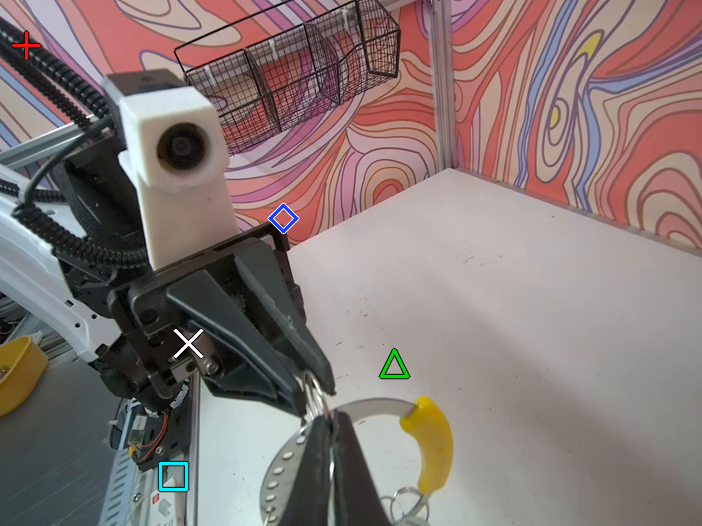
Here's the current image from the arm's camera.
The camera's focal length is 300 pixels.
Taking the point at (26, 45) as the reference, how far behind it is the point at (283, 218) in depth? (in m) 0.615 m
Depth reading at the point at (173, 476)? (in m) 0.366 m
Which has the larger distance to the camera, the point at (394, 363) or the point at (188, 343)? the point at (394, 363)
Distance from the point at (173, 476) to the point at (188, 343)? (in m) 0.350 m
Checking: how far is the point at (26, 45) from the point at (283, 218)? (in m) 0.616 m
